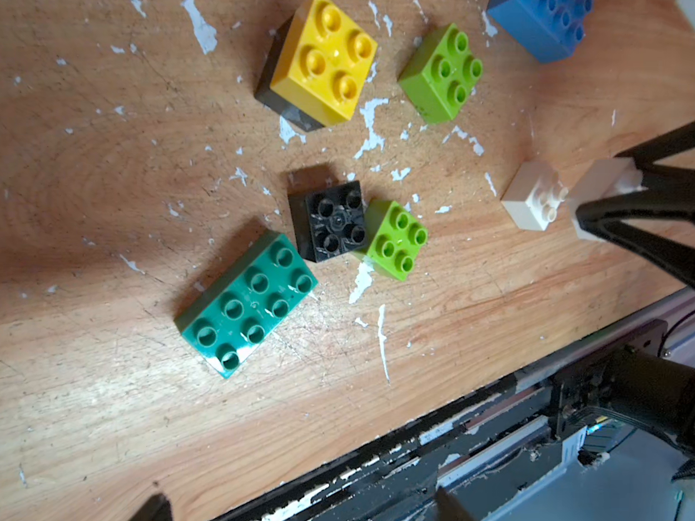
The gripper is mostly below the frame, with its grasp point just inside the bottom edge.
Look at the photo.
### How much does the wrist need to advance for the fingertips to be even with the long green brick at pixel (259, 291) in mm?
The long green brick at pixel (259, 291): 93 mm.

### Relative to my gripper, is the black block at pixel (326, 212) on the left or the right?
right

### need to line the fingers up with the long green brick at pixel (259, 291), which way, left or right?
Left, no doubt.

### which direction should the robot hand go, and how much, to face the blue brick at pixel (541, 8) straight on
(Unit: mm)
Move 141 mm right and 132 mm up to align with the blue brick at pixel (541, 8).

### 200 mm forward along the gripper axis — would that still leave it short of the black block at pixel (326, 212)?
No

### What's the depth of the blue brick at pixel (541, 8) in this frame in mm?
Its depth is about 216 mm.

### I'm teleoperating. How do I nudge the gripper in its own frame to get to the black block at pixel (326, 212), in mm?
The hand-frame displacement from the fingertips to the black block at pixel (326, 212) is 14 mm right, 41 mm up and 120 mm forward.

